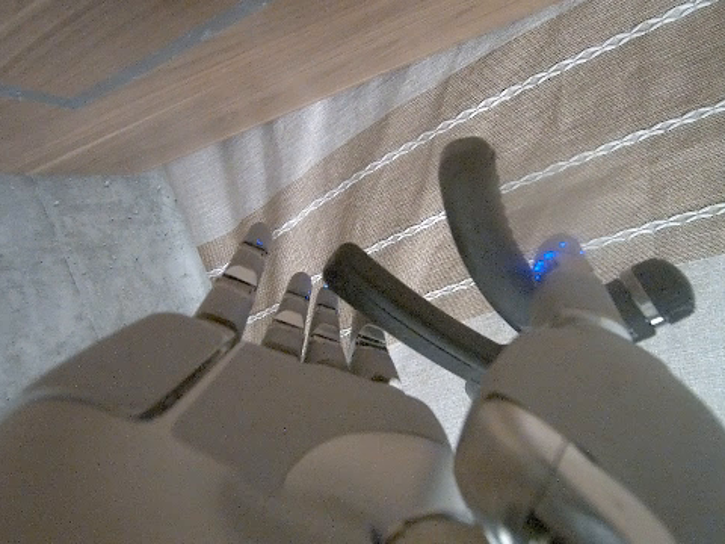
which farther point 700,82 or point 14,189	Point 14,189
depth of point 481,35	43.5 centimeters
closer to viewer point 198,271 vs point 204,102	Point 204,102
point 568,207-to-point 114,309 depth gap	10.4 centimeters
